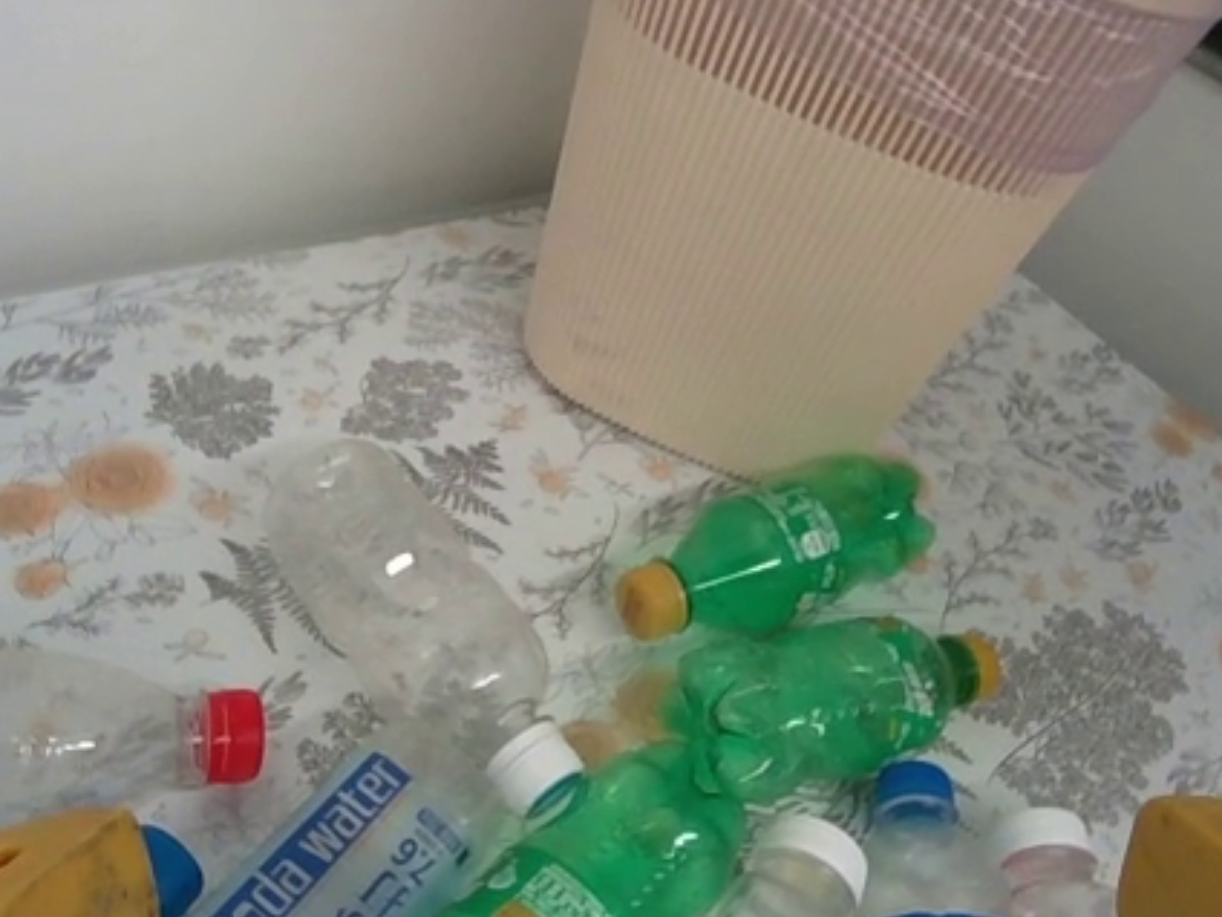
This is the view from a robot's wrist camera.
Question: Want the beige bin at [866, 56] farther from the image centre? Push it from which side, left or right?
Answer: left

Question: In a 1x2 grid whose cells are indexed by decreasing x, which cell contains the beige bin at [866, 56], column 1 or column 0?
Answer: column 0

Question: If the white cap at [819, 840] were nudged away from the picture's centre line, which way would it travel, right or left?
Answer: right

